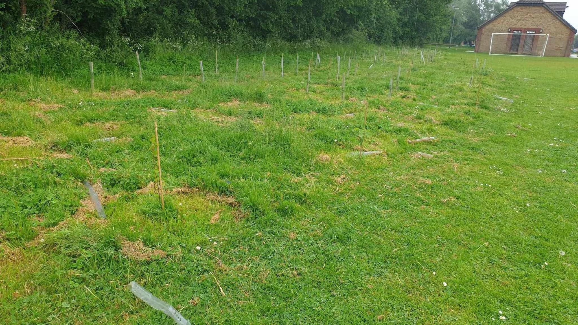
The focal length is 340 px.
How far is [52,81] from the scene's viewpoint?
27.2 feet

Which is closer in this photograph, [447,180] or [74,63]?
[447,180]

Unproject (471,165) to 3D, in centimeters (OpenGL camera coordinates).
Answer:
(326, -6, -602)

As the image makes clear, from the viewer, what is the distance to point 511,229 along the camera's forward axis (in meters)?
4.09

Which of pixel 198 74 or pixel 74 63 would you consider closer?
pixel 74 63

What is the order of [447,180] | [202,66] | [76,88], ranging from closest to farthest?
[447,180]
[76,88]
[202,66]

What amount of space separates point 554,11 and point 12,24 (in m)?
51.5

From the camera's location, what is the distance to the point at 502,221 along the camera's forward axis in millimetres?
4258

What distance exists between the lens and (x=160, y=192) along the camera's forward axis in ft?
12.5

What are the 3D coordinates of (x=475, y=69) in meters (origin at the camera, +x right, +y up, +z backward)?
(10.17, 5.04, -18.33)

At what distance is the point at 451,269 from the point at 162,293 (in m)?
2.75

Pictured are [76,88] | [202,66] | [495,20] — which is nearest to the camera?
[76,88]

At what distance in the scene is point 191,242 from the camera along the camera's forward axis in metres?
3.43

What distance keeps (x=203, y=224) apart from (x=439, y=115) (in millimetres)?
7529

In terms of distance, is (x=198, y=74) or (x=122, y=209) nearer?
(x=122, y=209)

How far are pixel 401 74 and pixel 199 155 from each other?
1272 centimetres

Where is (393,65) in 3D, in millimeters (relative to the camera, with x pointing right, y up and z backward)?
(5701, 5284, -18422)

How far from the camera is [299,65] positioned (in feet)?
54.9

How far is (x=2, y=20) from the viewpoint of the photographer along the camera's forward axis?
360 inches

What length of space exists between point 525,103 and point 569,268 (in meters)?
10.0

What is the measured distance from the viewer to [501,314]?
2.87m

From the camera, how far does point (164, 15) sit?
1524 cm

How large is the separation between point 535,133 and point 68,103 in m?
10.7
